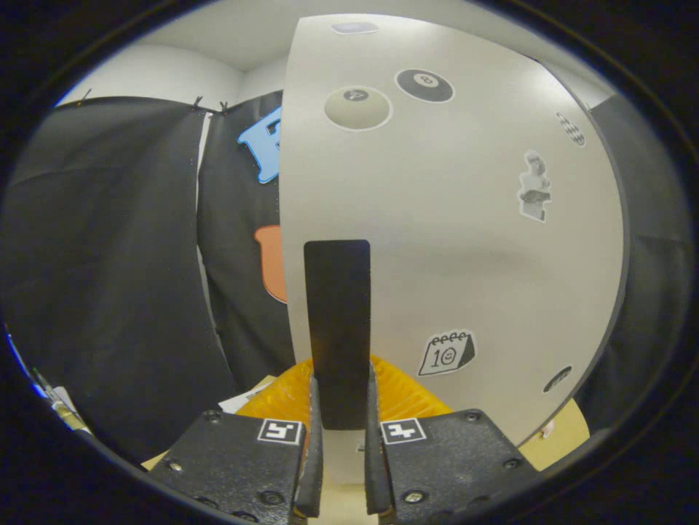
- sensor-to-pale cabinet door at column 462, row 241 distance: 158 mm
- true distance the pale cabinet door at column 462, row 241 to the point at column 440, row 235: 18 mm
- the point at column 395, row 282 distance to camera: 160 mm
- the point at column 325, row 350 camera depth: 113 mm
- distance camera to the point at column 234, row 159: 854 mm
- the point at column 505, row 235 depth (from camera): 157 mm
- real distance the point at column 325, row 350 to the point at column 505, row 235: 160 mm
- lens-to-point at column 440, row 235 distance: 158 mm
